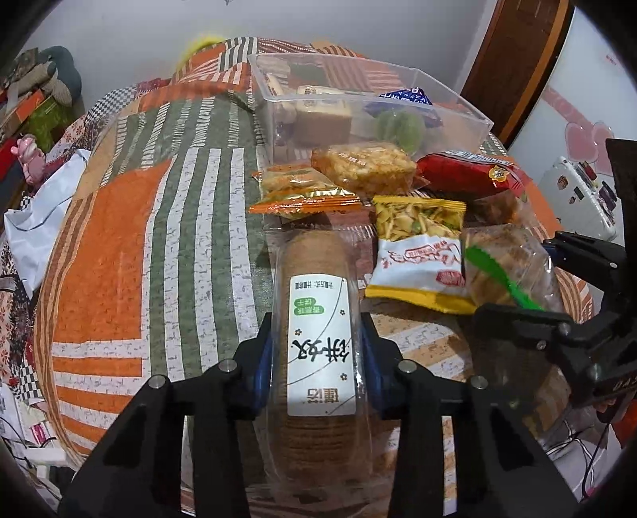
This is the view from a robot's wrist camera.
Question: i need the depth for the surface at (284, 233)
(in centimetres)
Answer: Somewhere near 15.8 cm.

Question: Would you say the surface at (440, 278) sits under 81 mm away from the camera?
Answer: no

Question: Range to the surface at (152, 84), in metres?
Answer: I'd say 0.579 m.

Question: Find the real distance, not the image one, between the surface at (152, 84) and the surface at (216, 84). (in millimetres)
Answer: Roughly 711 mm in a straight line.

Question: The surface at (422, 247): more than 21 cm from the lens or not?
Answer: no

